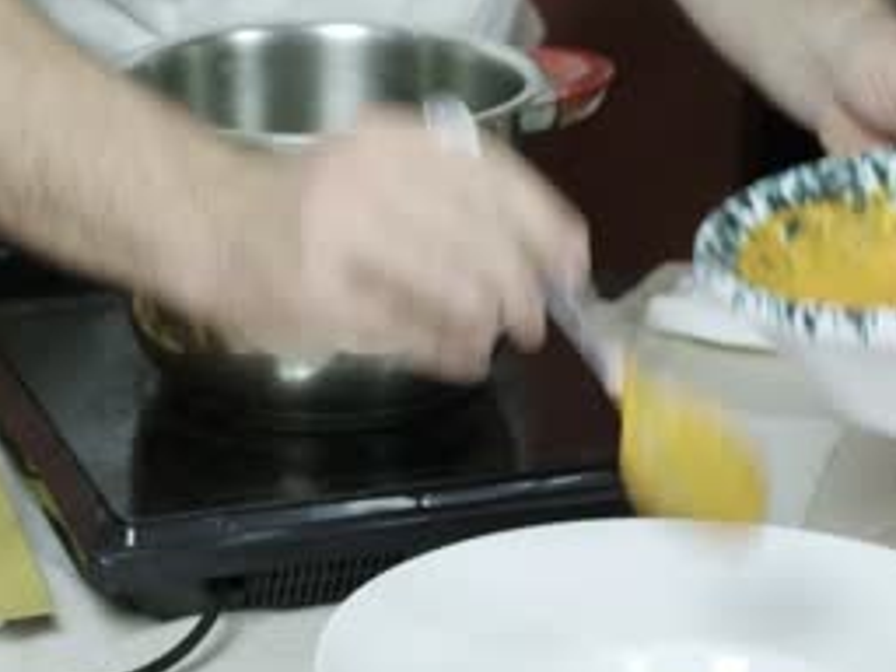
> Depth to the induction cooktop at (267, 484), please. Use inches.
69.5 inches
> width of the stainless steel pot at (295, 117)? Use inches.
8.8 inches
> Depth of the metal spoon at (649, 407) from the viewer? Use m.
1.619 metres
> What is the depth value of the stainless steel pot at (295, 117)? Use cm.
191.9 centimetres
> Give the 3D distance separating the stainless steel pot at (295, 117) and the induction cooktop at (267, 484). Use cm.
23.5 centimetres
